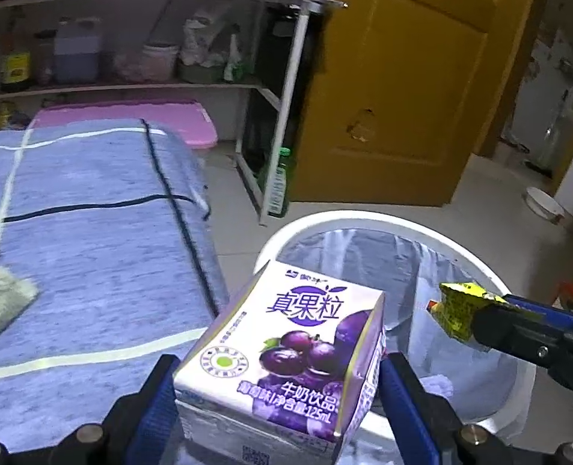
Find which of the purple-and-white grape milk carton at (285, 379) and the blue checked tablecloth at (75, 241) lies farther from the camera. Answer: the blue checked tablecloth
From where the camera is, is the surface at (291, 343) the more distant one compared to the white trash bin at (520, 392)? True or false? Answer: false
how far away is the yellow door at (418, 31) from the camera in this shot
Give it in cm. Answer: 106.1 centimeters
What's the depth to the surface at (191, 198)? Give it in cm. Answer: 34.2 centimeters
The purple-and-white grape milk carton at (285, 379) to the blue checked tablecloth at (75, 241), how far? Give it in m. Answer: 0.220 meters
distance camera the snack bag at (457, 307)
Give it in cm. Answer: 16.3 centimeters
